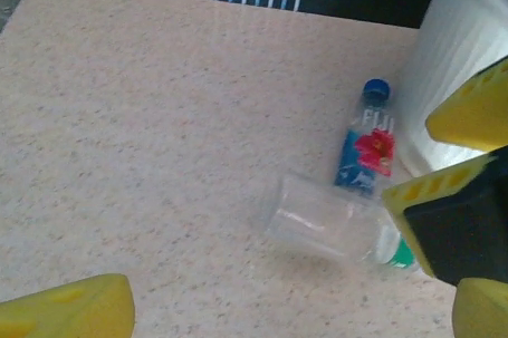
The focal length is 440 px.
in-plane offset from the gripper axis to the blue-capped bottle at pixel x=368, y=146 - 7.1 centimeters to the right, 11.6 centimeters down.
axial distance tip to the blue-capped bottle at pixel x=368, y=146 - 29.3 centimeters.
